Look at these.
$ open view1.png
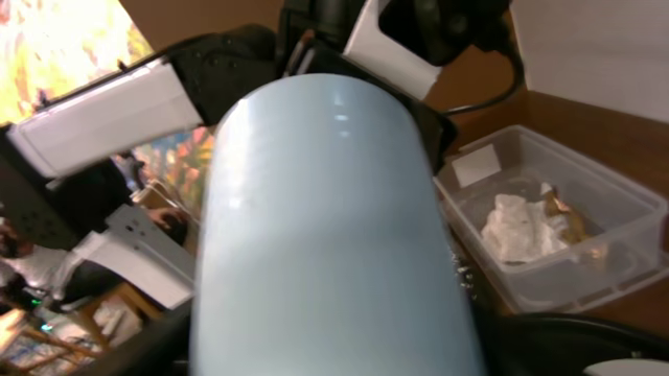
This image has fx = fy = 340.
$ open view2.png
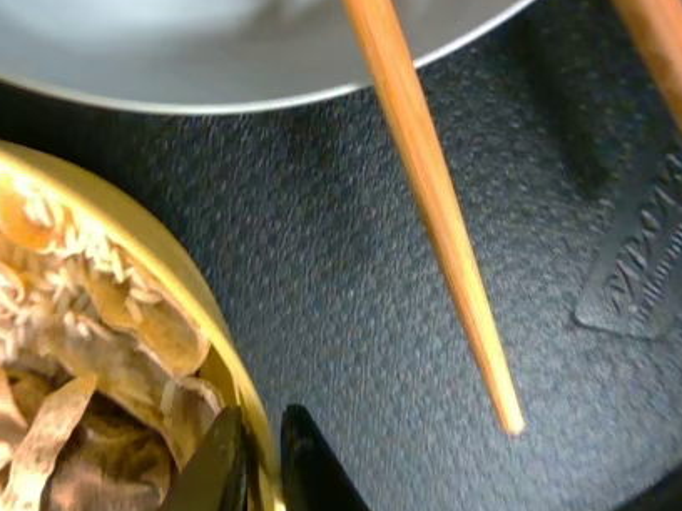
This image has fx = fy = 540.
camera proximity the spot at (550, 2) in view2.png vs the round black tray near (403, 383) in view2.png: spot at (550, 2) in view2.png
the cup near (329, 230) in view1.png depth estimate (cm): 7.5
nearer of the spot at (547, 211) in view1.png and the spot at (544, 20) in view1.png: spot at (547, 211) in view1.png
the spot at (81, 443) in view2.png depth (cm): 10.7
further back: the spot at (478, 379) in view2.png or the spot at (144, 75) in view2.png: spot at (478, 379) in view2.png
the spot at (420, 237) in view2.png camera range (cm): 12.7
